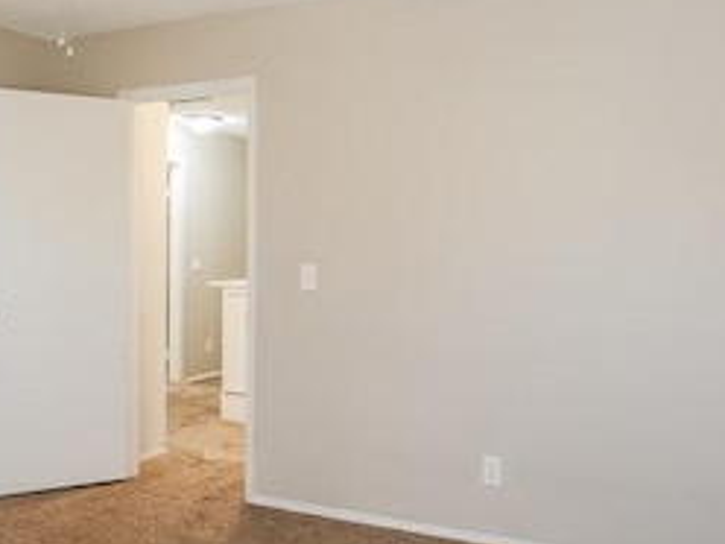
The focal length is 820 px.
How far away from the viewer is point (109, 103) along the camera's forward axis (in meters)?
4.22

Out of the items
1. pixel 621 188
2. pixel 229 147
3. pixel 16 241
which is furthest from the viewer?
pixel 229 147

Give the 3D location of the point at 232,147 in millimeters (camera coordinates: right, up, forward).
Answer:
(-1282, 1208, 7876)

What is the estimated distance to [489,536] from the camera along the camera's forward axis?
3.58 metres

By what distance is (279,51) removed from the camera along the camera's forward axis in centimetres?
393

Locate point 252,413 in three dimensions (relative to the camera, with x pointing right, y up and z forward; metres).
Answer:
(-0.55, -0.70, 4.02)

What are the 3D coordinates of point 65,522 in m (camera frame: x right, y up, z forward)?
(-1.35, -1.13, 3.64)

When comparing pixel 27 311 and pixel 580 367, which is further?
pixel 27 311

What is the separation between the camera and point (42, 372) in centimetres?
407

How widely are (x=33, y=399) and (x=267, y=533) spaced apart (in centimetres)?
141

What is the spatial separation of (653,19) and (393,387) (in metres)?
1.86

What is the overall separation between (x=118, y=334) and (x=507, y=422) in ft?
6.72

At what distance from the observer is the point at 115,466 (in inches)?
167

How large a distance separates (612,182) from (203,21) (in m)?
2.16

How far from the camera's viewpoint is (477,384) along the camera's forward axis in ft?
11.7

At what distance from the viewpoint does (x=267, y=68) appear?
396 centimetres

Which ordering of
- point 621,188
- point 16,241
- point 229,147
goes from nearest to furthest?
point 621,188 → point 16,241 → point 229,147

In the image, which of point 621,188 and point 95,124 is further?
point 95,124

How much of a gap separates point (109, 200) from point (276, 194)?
3.12ft

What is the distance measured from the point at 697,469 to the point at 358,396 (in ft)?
4.64

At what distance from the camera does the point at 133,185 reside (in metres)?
4.30

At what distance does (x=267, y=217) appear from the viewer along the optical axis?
3.98 meters

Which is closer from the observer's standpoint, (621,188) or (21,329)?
(621,188)
